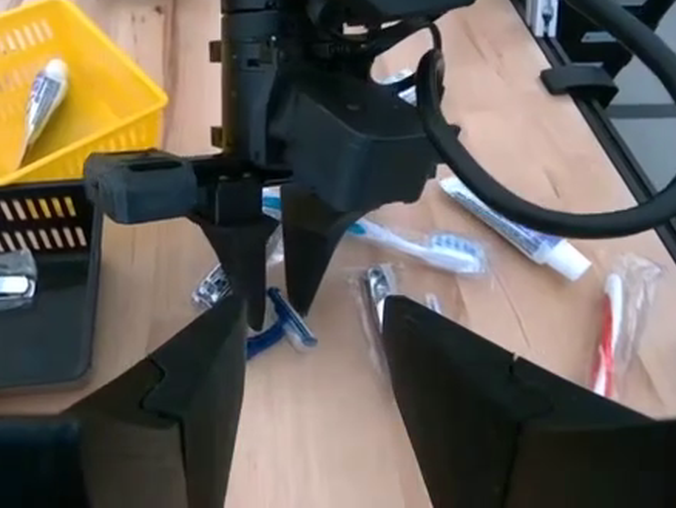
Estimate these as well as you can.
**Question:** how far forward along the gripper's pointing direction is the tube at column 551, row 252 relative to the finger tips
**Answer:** 18.2 cm.

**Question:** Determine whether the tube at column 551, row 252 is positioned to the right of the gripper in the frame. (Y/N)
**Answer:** Y.

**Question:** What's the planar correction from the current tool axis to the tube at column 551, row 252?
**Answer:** Right: 15.8 cm / down: 5.7 cm.

